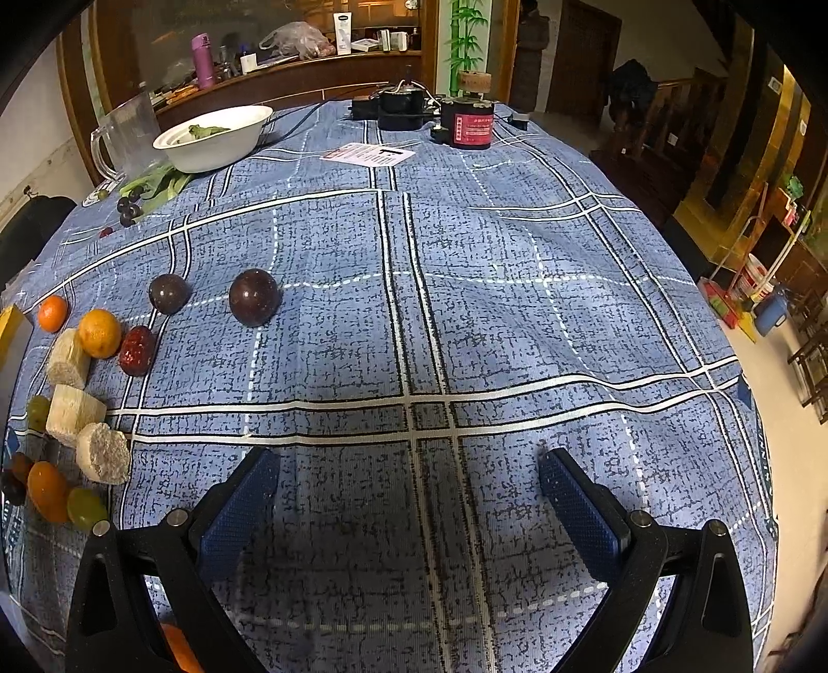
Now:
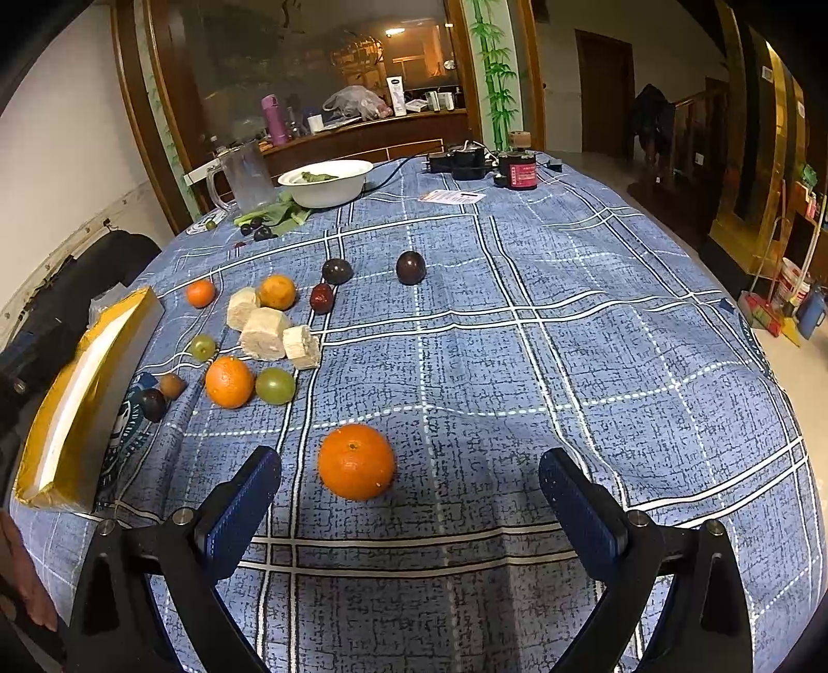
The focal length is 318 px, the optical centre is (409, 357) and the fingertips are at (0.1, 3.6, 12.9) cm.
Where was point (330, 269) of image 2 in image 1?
[156, 294]
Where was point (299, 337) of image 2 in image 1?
[88, 454]
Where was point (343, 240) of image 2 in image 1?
[190, 235]
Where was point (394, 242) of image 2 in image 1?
[254, 235]
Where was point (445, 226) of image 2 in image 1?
[330, 209]
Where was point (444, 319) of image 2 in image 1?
[285, 419]
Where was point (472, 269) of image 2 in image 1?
[355, 297]
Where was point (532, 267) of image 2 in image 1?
[459, 306]
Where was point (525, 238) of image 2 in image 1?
[457, 237]
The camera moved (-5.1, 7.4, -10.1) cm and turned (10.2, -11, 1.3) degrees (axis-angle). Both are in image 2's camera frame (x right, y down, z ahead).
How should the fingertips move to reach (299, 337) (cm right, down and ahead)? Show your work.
Same point in image 1: (88, 454)
Lens distortion: too large to triangulate
Depth by eye ≈ 19.6 cm
Right of the camera ≈ -7.0 cm
Down from the camera ≈ -1.3 cm
Offset = (right, down, depth) - fingertips = (-7.0, -1.3, 19.6) - (0.1, 3.6, 12.9) = (-7.1, -4.9, 6.7) cm
Is that point where the fingertips would close? no
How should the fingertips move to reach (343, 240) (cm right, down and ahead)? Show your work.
Same point in image 1: (190, 235)
Lens distortion: too large to triangulate
Depth by eye ≈ 31.5 cm
Right of the camera ≈ -6.9 cm
Down from the camera ≈ -12.2 cm
Offset = (right, down, depth) - fingertips = (-6.9, -12.2, 31.5) - (0.1, 3.6, 12.9) = (-7.0, -15.8, 18.6) cm
Is that point where the fingertips would close? no
